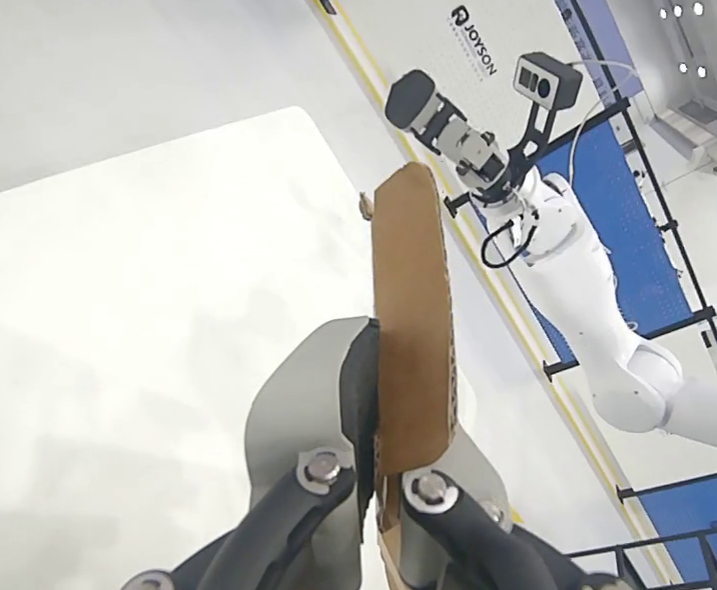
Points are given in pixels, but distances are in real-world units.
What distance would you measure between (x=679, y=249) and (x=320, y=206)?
3.009 meters

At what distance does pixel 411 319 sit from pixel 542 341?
11.609ft

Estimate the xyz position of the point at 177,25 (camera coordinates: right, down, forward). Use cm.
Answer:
(-60.3, -89.9, 172.4)

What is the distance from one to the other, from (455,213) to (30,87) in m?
2.518

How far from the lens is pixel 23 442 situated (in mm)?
277

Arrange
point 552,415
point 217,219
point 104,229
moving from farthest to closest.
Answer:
point 552,415 > point 217,219 > point 104,229

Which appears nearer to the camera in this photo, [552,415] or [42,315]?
[42,315]

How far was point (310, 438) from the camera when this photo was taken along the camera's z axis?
9.7 cm

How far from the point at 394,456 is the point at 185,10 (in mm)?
2067

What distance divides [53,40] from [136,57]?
25.4 centimetres

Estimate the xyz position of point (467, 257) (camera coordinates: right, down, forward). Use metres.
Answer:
(0.711, -0.243, 3.169)

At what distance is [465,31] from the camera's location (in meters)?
2.818

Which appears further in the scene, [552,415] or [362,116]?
[552,415]

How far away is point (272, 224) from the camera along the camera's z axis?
58.0cm

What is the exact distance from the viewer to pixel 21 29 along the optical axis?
3.923ft

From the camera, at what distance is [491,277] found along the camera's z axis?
132.55 inches

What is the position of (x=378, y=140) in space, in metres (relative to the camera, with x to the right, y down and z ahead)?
(0.112, -0.864, 2.826)

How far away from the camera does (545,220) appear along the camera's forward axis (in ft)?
1.879

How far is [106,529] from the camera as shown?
0.946ft

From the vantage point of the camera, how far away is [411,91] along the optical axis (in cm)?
52.8

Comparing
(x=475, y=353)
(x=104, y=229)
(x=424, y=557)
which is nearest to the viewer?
(x=424, y=557)

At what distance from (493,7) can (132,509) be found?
3073 mm

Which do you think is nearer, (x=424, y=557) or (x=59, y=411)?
(x=424, y=557)
